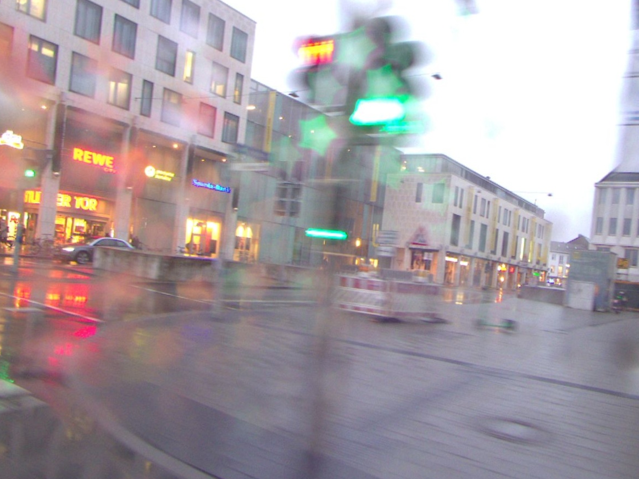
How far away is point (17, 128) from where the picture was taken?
3937 centimetres

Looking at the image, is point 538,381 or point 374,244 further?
point 374,244

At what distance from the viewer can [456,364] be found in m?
8.27

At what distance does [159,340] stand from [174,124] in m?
38.2

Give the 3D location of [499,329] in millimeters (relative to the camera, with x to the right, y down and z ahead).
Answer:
(4992, 2407, 14406)

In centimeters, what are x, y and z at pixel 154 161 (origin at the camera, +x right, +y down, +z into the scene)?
(-1329, -609, 4719)

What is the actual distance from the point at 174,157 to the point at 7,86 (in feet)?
47.8

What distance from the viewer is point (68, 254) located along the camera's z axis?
89.7 ft

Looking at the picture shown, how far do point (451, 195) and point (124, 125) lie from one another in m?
41.7

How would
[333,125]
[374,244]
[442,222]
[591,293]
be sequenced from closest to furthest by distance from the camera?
1. [333,125]
2. [374,244]
3. [591,293]
4. [442,222]

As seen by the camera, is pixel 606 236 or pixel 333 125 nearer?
pixel 333 125

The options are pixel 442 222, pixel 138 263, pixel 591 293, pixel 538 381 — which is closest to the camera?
pixel 538 381

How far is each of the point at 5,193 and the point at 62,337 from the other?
44.8 metres

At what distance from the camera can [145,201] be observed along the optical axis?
46662 millimetres

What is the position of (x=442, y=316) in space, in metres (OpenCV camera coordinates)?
(3.59, 2.15, 15.36)

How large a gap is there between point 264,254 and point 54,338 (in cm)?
4934

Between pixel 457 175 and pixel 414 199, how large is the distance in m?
6.49

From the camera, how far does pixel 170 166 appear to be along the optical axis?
48307 millimetres

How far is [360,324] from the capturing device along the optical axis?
14.2 m

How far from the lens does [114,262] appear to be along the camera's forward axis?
20346mm

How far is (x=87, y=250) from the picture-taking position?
90.9ft

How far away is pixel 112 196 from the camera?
4482 centimetres

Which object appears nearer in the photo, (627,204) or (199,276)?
(199,276)
